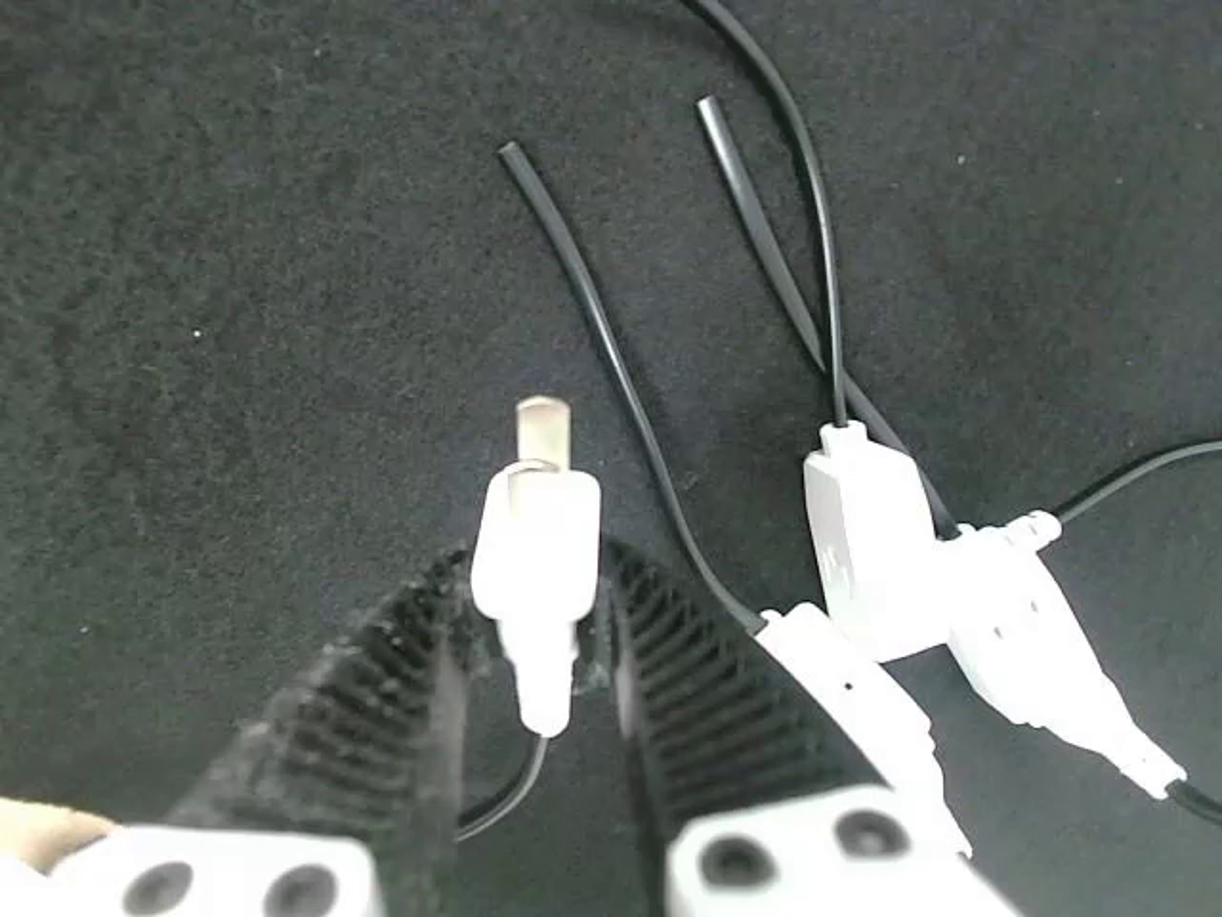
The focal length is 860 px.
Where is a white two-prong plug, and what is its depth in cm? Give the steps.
Location: (541, 528)
Edge pixels: (473, 553), (597, 578)
Span in pixels = sqrt((597 - 473)^2 + (578 - 553)^2) = 126 px
Real span: about 1.8 cm
Depth = focal length * real span / span in pixels = 860 * 1.8 / 126 = 12.3 cm
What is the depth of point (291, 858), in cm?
7.7
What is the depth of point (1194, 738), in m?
0.271
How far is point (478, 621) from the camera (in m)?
0.122
